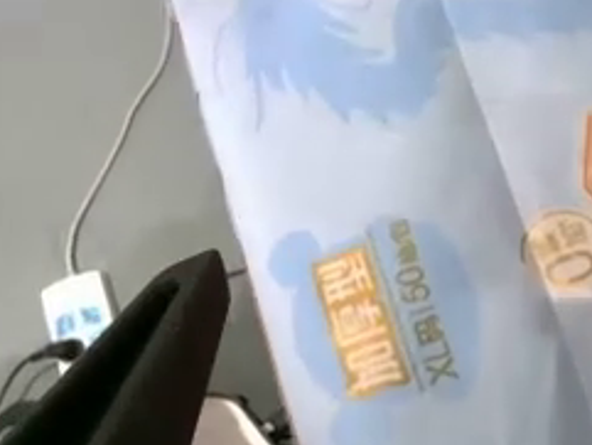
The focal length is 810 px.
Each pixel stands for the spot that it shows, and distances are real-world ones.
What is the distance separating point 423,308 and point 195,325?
37 mm

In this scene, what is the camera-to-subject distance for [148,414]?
10.2 cm

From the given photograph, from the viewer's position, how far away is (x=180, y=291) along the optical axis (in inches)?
4.63

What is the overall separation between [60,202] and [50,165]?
0.067 metres

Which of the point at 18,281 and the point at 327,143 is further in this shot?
the point at 18,281

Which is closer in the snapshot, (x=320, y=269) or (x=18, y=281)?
(x=320, y=269)

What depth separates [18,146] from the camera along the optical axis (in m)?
1.410

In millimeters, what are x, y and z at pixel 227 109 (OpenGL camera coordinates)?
(-8, 15, -114)

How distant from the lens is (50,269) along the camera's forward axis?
1313mm

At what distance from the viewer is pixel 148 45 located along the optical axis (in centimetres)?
139.9

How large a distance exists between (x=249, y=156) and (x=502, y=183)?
3.4 centimetres

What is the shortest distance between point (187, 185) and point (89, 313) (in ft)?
0.776

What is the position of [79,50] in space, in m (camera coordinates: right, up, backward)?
(-0.335, 0.273, -1.437)

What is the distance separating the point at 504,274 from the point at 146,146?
127.0 cm

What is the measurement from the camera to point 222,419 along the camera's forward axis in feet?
3.114

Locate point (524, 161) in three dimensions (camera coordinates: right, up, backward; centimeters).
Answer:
(2.8, 0.8, -9.7)

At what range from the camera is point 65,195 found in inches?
53.14

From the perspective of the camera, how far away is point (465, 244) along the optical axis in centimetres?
9.5

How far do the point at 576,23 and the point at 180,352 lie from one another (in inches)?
2.66

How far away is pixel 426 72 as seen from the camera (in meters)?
0.103

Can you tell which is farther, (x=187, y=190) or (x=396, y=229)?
(x=187, y=190)
